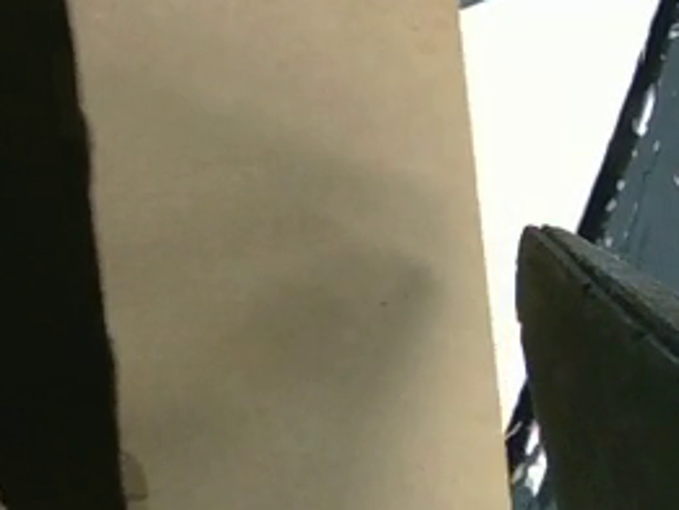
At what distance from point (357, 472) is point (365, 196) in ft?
0.130

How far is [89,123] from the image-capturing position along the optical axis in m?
0.144

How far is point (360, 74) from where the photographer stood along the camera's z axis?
0.161 metres

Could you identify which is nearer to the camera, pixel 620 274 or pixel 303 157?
pixel 620 274

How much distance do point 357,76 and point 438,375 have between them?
0.046 m

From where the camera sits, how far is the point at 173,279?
0.498 feet

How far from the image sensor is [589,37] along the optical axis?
398 mm

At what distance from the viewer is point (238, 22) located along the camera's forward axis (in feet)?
0.498

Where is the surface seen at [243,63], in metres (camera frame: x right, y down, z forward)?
(-0.013, -0.026, 0.153)

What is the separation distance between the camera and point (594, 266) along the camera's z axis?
135mm

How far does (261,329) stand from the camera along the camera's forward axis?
0.159m

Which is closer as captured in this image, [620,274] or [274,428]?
[620,274]

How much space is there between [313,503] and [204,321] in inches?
1.24

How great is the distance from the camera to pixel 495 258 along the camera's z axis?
393 mm

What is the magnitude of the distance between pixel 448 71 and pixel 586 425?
0.194 feet

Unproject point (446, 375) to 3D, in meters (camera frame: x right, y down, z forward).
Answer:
(0.015, 0.017, 0.173)

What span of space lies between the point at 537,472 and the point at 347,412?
0.835 feet

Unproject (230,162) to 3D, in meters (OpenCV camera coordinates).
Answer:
(-0.015, -0.013, 0.154)

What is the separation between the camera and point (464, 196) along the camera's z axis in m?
0.171

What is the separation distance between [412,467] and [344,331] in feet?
0.077
